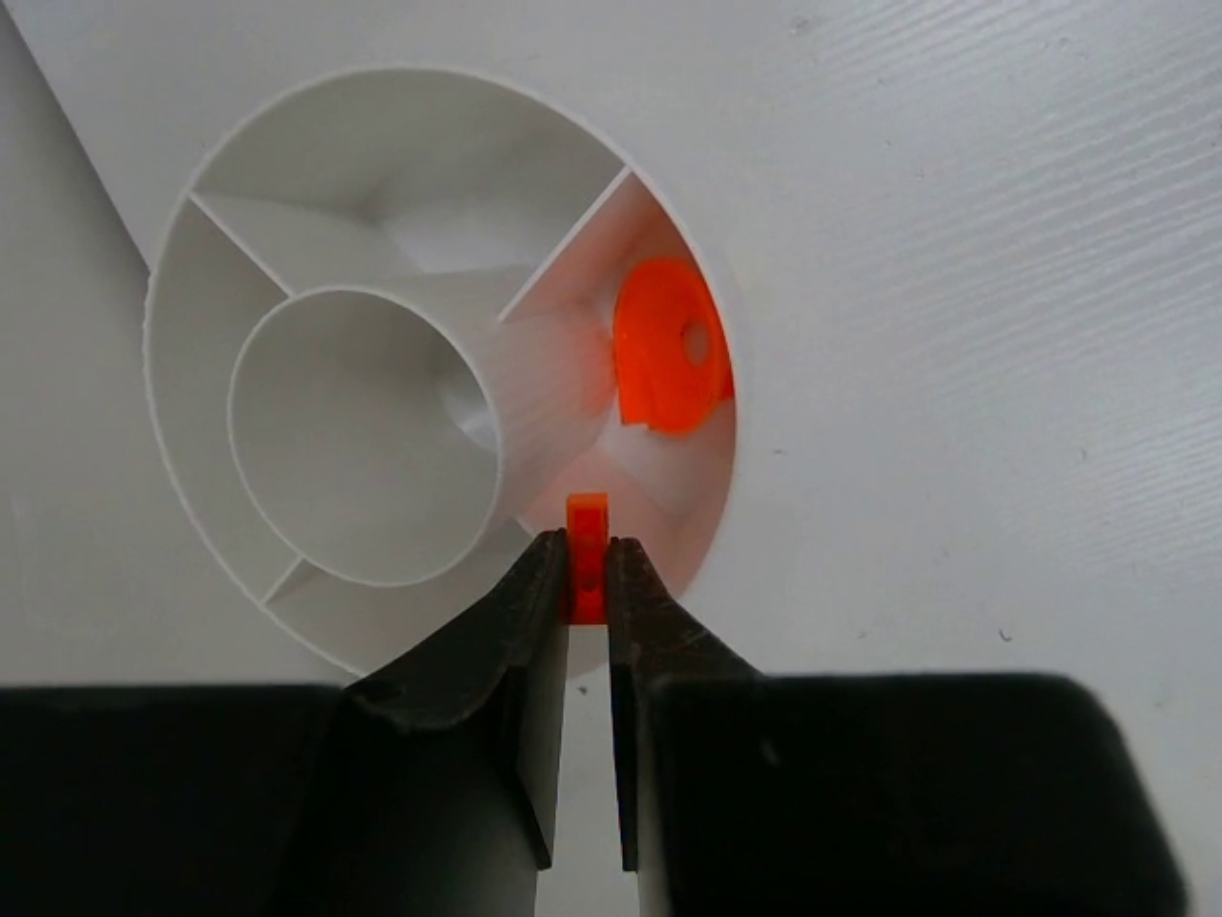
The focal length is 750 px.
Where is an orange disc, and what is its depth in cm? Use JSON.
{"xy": [669, 348], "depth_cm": 21.4}
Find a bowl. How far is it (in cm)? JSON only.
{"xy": [178, 268], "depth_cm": 17.7}
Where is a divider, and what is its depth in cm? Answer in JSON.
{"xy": [568, 247], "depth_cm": 15.6}
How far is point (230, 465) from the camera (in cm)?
19.9
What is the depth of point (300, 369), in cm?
16.9
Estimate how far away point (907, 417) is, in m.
0.236
